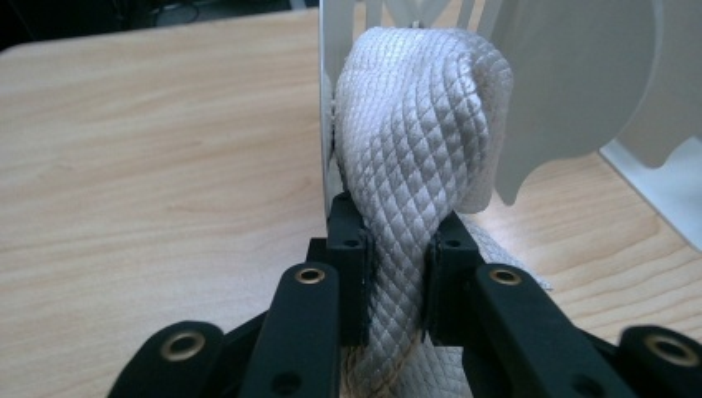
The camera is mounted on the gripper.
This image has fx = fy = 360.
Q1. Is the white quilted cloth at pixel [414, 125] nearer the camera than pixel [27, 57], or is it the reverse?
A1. white quilted cloth at pixel [414, 125]

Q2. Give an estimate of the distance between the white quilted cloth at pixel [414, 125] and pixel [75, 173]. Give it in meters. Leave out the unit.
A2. 0.279

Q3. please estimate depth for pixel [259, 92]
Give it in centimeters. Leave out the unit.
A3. 31.5

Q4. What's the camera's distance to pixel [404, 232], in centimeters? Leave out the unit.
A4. 8.4

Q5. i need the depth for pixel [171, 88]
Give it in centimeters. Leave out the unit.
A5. 31.5

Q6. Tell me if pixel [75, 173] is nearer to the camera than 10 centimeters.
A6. no

